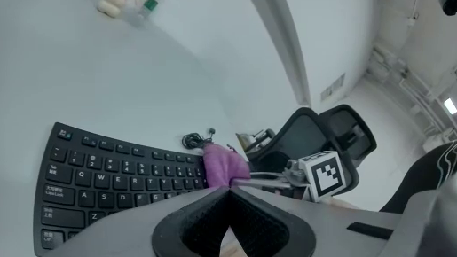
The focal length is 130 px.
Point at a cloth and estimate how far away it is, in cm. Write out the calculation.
Location: (225, 165)
Opposite edges: (204, 165), (246, 162)
Size in the image = √((246 − 204)² + (165 − 162)²) = 42 px
Real size ≈ 8.1 cm
Distance from the camera = focal length × real size / size in the image = 130 × 8.1 / 42 = 25.1 cm
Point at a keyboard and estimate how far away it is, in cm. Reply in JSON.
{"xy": [132, 175], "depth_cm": 13.0}
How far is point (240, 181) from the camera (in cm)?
21.7
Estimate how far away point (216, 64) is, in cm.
103.3
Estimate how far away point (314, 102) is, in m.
1.93
